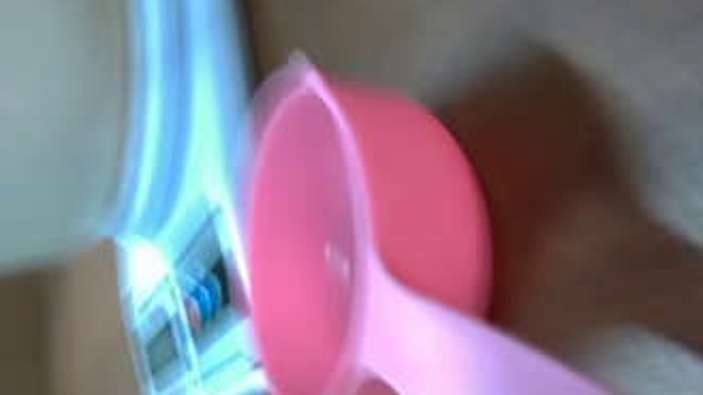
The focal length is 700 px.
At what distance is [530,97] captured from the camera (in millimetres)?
136

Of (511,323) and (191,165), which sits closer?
(511,323)

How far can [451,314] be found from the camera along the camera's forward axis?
105mm

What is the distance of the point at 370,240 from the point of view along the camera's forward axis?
12.4 cm

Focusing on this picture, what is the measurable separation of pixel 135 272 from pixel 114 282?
0.609ft

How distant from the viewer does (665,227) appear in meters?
0.110

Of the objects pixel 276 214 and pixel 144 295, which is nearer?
pixel 276 214

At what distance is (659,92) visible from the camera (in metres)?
0.112

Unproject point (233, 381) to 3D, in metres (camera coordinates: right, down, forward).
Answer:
(-0.040, 0.063, 0.235)

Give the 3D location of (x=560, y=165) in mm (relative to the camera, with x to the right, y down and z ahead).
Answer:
(39, -6, 129)

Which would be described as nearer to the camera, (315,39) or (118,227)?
(315,39)

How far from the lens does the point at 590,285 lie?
123mm

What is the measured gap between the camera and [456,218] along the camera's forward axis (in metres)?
0.136

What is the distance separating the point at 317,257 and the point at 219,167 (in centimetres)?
7.5

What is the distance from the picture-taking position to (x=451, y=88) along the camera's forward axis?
0.519 feet

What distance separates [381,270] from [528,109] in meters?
0.045

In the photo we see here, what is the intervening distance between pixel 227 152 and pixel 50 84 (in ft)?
0.201

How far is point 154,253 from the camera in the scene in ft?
0.979

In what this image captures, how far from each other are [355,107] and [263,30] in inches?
4.98

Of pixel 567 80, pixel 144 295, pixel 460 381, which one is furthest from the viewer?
pixel 144 295

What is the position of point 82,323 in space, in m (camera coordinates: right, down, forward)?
(-0.257, 0.121, 0.653)

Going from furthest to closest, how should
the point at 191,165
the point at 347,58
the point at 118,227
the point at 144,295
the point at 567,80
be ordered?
the point at 144,295
the point at 118,227
the point at 191,165
the point at 347,58
the point at 567,80

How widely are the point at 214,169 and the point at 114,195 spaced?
5.3 cm
